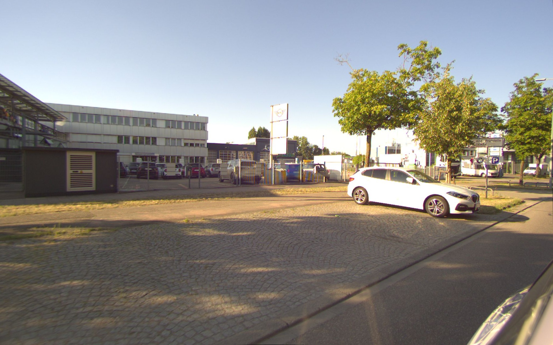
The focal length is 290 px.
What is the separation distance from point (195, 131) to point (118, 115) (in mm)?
15009

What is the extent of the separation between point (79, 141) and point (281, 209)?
5789 cm

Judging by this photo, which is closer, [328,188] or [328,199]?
[328,199]

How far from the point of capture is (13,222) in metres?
6.25

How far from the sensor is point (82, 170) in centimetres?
1145

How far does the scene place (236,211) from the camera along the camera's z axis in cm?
833

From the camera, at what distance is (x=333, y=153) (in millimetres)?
24455

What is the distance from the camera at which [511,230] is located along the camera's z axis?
709 cm

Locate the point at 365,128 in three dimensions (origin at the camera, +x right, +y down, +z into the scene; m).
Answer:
(6.45, -2.74, 20.01)

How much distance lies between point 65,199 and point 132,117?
173ft

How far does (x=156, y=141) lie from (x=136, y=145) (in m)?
4.03

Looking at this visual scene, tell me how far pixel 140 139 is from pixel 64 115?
1317 centimetres

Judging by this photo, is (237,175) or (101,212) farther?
(237,175)

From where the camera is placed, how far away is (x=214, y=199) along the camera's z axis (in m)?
10.7

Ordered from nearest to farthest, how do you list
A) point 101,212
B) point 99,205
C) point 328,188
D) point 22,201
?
1. point 101,212
2. point 99,205
3. point 22,201
4. point 328,188

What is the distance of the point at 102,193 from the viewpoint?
11.8 metres

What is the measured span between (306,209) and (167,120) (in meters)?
57.6

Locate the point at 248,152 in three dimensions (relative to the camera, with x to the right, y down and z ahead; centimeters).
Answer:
(-629, -434, 7541)

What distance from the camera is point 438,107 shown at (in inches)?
544

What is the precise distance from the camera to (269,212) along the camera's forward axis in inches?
334

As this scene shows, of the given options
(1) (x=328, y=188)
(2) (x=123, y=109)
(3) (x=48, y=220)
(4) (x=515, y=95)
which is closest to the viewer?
(3) (x=48, y=220)

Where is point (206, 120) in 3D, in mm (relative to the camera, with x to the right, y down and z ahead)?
(-14639, -10406, 63550)
